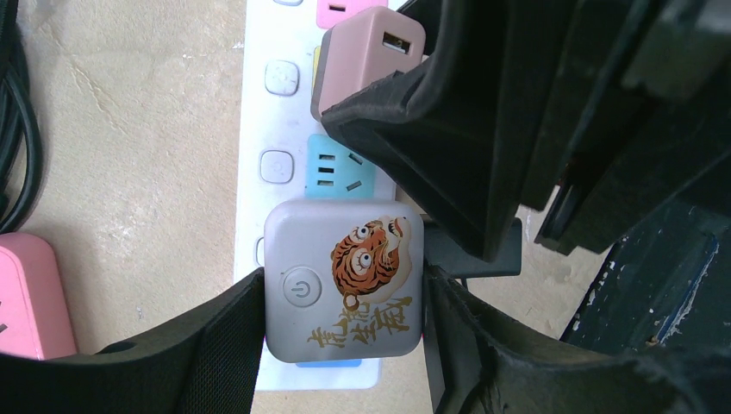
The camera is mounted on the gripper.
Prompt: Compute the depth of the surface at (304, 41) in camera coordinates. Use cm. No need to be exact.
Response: 17 cm

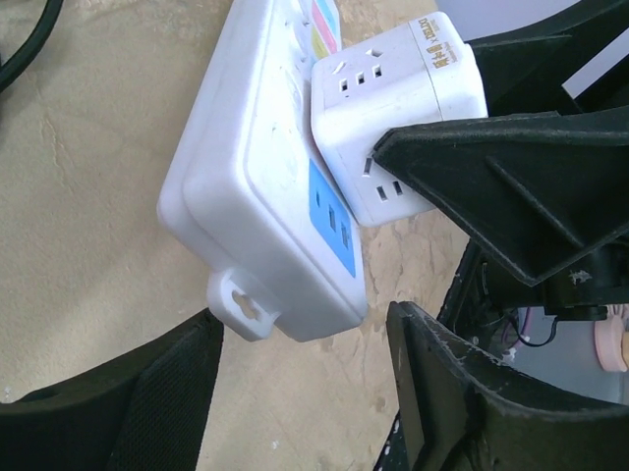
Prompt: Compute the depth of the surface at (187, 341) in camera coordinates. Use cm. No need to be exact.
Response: 11 cm

